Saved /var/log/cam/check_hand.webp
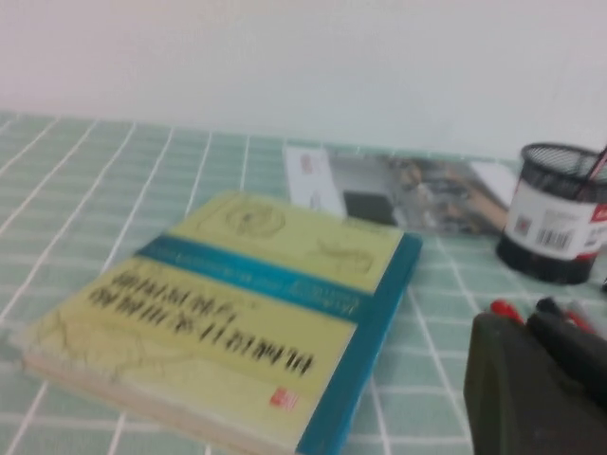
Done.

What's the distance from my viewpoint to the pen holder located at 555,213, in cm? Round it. 44
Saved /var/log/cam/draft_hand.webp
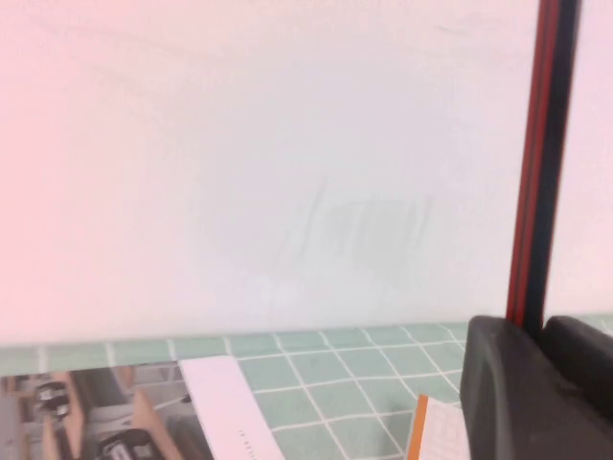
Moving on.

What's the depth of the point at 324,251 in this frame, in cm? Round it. 51
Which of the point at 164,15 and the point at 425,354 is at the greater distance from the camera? point at 425,354
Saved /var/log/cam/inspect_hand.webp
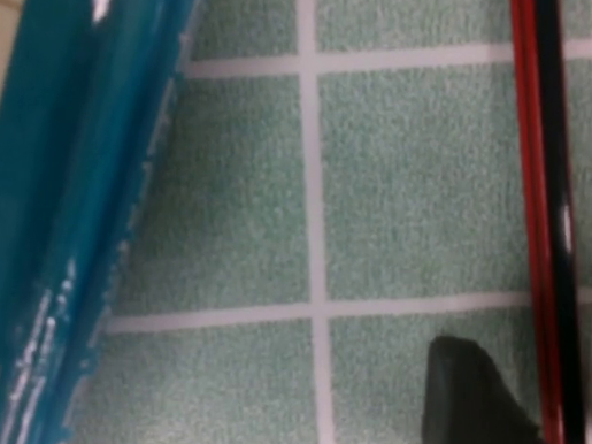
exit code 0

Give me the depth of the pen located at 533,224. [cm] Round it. 11
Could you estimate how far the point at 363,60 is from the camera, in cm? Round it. 10
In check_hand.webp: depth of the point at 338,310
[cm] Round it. 37
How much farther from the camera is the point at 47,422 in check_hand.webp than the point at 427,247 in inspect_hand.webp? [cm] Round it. 18
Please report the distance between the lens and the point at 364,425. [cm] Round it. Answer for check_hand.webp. 31
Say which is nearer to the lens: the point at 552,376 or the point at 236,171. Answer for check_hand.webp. point at 552,376
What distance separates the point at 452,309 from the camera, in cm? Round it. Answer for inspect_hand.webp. 11
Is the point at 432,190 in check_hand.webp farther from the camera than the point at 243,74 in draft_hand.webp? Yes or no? Yes.
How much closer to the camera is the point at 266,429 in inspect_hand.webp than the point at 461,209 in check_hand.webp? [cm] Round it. 48
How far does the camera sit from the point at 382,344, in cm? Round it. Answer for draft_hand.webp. 56
